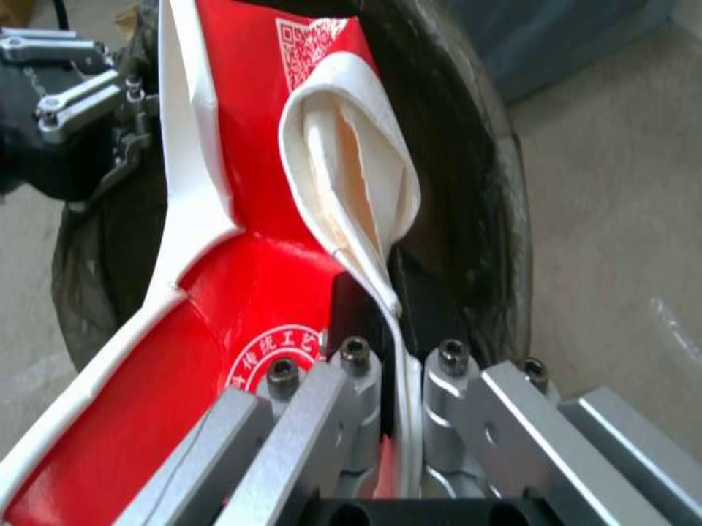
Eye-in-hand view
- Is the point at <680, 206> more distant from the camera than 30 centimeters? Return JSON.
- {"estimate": true}
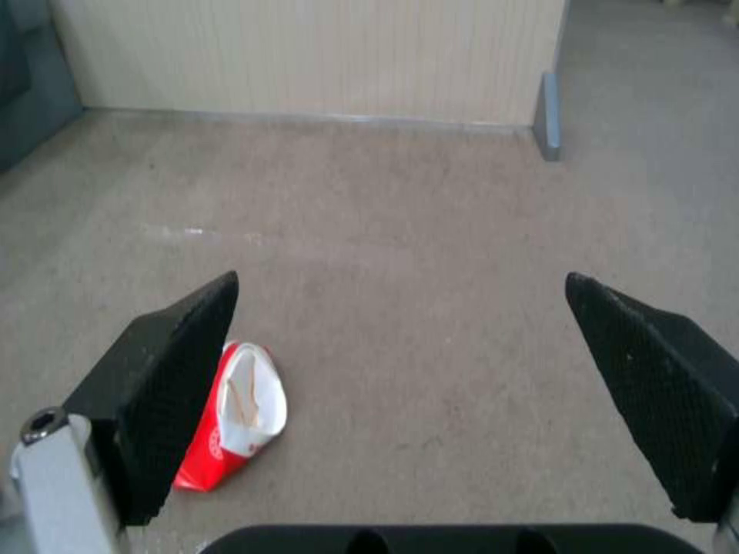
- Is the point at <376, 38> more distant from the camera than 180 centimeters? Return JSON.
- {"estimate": false}
